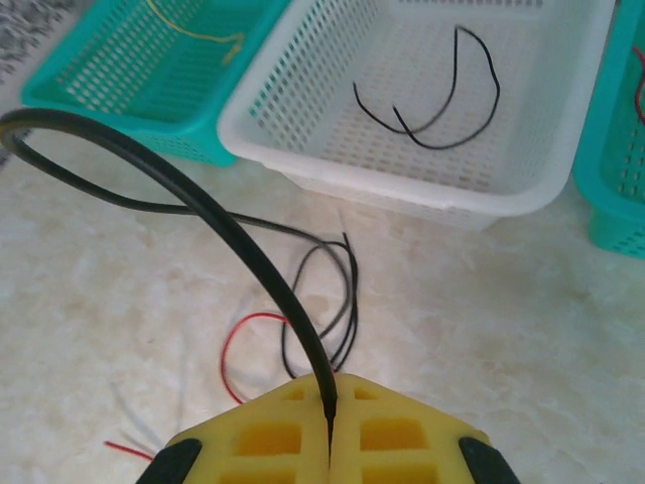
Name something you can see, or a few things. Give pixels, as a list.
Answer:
- black cable [202, 197]

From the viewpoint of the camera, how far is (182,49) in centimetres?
56.2

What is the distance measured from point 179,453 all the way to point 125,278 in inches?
15.79

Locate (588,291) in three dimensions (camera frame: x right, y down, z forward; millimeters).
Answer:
(205, 35, 304)

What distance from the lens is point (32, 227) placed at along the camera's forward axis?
1.594ft

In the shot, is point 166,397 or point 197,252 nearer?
point 166,397

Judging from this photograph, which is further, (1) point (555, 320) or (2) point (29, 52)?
(2) point (29, 52)

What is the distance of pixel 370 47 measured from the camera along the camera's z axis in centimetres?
46.8

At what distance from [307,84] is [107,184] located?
0.280 m

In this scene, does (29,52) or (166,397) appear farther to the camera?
(29,52)

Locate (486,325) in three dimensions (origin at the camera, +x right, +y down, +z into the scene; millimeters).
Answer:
(129, 62, 311)

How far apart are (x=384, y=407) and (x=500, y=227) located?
0.309 metres

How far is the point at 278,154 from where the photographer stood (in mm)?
299

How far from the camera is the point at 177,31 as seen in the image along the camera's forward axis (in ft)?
1.860

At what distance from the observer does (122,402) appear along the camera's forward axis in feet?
1.161

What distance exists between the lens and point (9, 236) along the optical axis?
48.9 cm

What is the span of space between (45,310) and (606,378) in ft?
1.704

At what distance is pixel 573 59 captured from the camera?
0.294 metres
